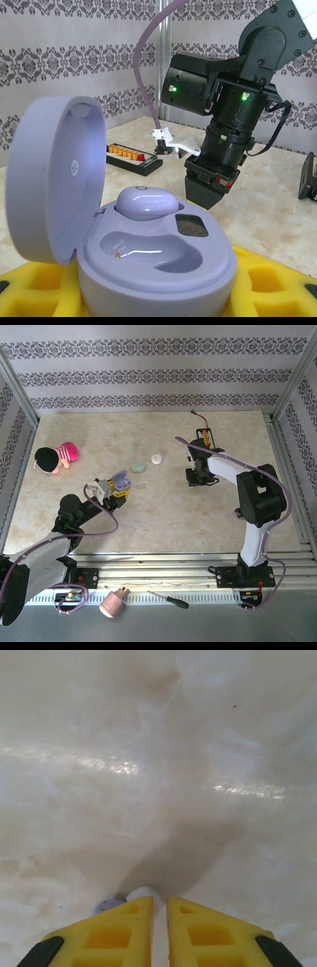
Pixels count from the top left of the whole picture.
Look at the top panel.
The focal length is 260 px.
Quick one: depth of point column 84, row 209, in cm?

~8.8 centimeters

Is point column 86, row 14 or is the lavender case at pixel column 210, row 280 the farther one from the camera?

point column 86, row 14

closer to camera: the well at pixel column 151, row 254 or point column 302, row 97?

the well at pixel column 151, row 254

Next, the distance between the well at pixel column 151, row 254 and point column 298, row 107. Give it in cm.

~75.0 centimeters

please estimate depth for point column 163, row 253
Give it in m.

~0.066 meters

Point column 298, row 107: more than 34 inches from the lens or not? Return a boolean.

false

